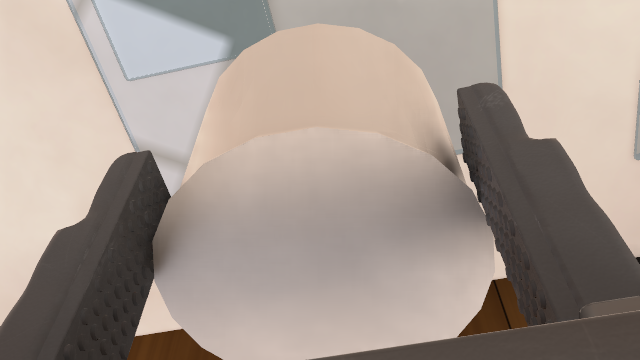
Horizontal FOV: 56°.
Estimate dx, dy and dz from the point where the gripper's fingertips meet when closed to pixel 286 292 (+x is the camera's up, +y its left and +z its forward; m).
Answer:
(-0.034, 0.005, -0.010)

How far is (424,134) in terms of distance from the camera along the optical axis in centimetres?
13.7

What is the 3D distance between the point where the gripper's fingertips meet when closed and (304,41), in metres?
0.032

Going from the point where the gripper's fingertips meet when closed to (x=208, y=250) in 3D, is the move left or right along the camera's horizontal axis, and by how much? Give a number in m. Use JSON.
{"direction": "left", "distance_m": 0.022}

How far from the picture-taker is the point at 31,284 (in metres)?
0.116

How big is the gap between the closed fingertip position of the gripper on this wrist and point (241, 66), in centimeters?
3.4

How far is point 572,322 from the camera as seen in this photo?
6.6 cm

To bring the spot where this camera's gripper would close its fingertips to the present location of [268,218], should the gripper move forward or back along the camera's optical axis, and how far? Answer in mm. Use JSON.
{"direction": "back", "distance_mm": 22}

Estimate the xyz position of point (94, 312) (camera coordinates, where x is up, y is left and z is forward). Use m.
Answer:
(-0.025, 0.042, 0.113)

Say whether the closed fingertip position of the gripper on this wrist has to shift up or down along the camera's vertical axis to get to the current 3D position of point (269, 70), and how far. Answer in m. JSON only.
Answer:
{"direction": "up", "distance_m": 0.021}

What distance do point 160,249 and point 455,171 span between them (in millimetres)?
69

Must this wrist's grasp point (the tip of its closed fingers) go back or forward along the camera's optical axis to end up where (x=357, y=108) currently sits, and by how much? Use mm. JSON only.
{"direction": "back", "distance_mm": 22}

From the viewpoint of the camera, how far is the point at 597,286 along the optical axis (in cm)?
8.4

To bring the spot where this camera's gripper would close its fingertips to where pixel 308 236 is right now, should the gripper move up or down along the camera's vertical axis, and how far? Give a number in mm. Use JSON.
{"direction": "down", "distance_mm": 20}

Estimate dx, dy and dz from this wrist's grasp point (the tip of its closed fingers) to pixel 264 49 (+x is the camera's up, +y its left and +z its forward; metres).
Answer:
(0.029, 0.012, 0.014)

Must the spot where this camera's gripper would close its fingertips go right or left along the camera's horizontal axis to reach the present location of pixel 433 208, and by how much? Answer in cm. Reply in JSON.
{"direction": "right", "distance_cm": 2.8}

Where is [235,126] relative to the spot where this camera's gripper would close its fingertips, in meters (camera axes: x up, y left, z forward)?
(0.005, 0.016, -0.018)

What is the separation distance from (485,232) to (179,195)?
6.8 centimetres

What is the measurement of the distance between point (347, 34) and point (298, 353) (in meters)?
0.088

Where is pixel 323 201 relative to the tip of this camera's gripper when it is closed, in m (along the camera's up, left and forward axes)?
(-0.012, -0.004, -0.025)
